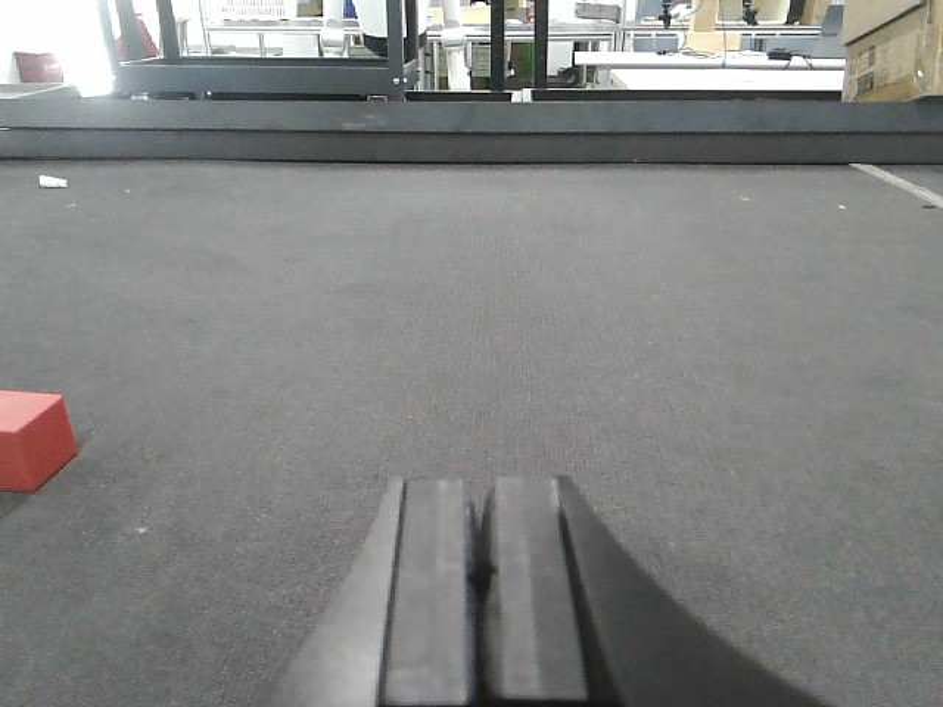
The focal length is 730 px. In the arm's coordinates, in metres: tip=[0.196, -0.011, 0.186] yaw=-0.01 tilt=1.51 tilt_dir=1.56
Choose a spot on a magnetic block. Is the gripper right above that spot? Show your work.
Magnetic block: at (30, 436)
Spot straight below the gripper: (471, 510)
Offset right in the image: about -0.210 m
Offset up in the image: about 0.198 m
Image right, in the arm's axes = (cos(yaw), sin(yaw)) = (cos(-0.01), sin(-0.01)) = (1.000, -0.010)
Image up, in the arm's axes = (-sin(yaw), cos(yaw)) = (0.010, 1.000)
Move = offset right * image right + offset up * image up = -0.210 * (1.000, -0.010) + 0.198 * (0.010, 1.000) = (-0.208, 0.200) m
Target = tip + move = (0.196, -0.011) + (-0.208, 0.200) = (-0.012, 0.189) m
Length of the move = sqrt((-0.208)^2 + 0.200^2) = 0.289 m
Lined up (within 0.02 m)? 0.289 >= 0.02, so no
